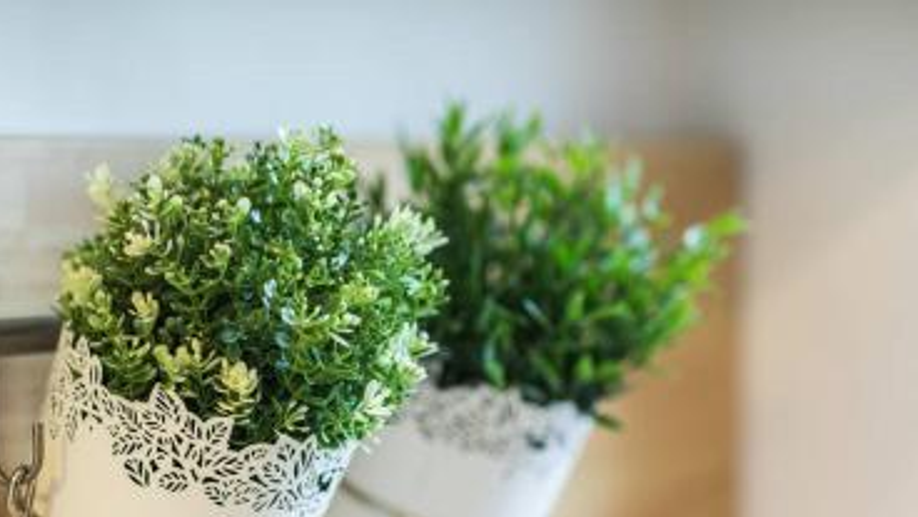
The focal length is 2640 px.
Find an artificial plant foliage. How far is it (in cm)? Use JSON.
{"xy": [255, 290], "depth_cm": 109.8}
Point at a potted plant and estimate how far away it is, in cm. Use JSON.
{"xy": [203, 420], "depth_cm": 110.4}
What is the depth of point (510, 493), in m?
1.33
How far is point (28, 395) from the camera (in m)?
1.25
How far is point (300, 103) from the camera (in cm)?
138.4
